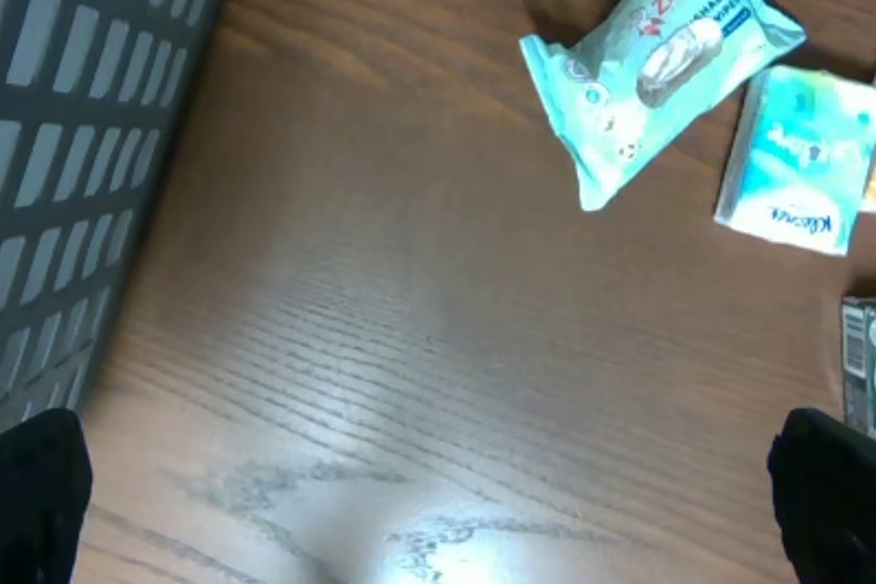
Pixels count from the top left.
1. Could you work out the full three-part move from my fingertips to the teal wipes pack near (x=692, y=34) (metres)? Use signs: + is left and down and forward.
(-0.113, -0.003, 0.225)
